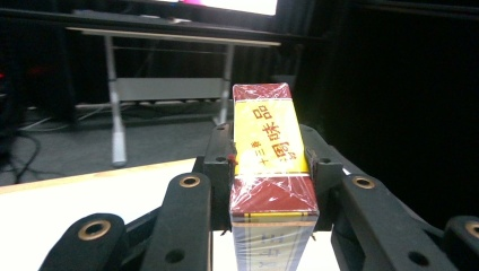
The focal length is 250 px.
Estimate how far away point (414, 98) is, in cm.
101.4
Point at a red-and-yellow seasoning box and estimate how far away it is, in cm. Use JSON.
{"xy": [273, 206], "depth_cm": 6.5}
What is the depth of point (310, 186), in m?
0.070
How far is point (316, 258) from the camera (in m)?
0.328
